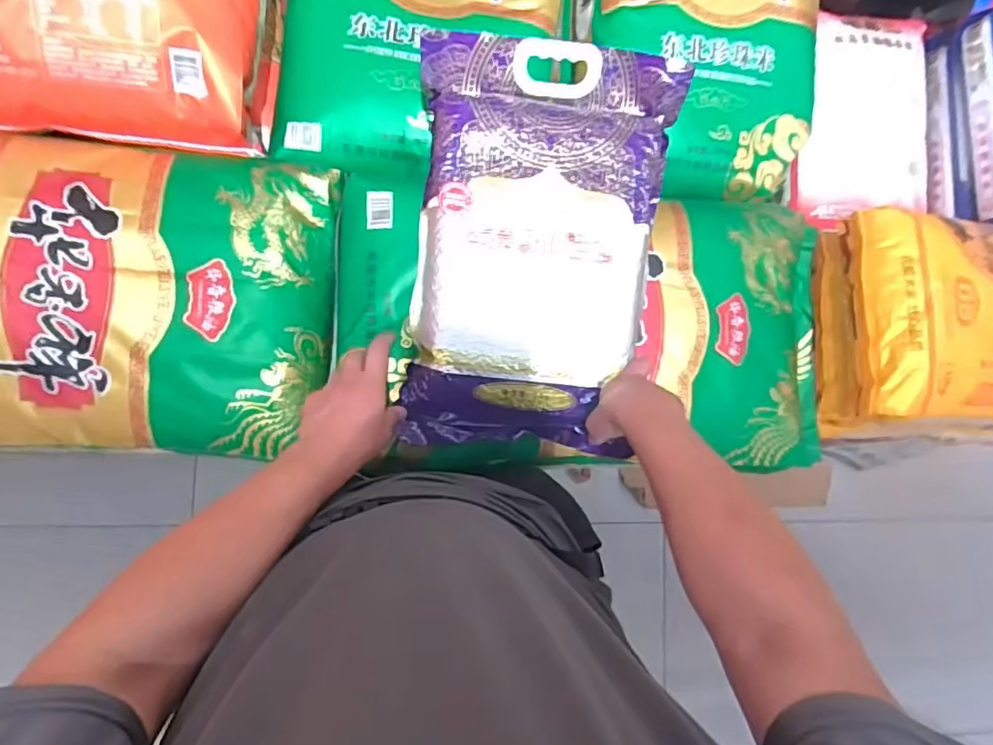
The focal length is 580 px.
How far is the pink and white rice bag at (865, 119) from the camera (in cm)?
100.8
